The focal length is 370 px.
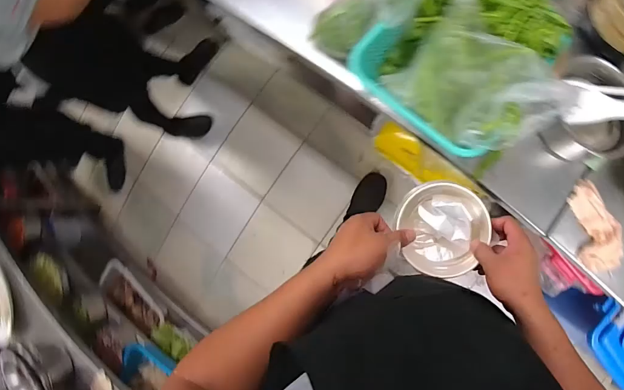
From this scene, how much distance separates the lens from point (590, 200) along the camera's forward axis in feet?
1.772

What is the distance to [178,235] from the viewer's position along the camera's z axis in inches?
64.01

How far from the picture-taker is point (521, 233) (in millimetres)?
459

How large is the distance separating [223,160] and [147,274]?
0.655 m

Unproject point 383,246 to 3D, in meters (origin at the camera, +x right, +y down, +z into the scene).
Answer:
(0.088, 0.064, 0.453)

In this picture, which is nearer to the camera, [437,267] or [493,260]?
[493,260]

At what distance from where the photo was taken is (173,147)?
165.5cm

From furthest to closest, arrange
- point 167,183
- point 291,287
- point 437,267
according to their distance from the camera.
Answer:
point 167,183 → point 437,267 → point 291,287

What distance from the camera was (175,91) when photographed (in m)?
1.597

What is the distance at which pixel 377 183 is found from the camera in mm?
1443

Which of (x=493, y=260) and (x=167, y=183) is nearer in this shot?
(x=493, y=260)

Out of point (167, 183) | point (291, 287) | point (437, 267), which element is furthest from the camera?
point (167, 183)

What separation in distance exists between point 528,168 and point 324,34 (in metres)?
0.449

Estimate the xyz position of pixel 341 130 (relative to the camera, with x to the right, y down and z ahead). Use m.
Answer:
(0.113, -0.263, 1.500)

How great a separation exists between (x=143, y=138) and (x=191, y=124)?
26.0cm

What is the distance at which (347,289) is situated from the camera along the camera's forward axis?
0.486 m

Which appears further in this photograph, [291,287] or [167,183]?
[167,183]

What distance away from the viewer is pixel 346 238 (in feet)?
1.547

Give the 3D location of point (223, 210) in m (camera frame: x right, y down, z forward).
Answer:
(-0.387, 0.060, 1.587)

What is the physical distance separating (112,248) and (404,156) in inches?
57.40

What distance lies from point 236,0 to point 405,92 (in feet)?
1.635

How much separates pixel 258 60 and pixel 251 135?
12.94 inches

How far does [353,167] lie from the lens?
1.481 metres
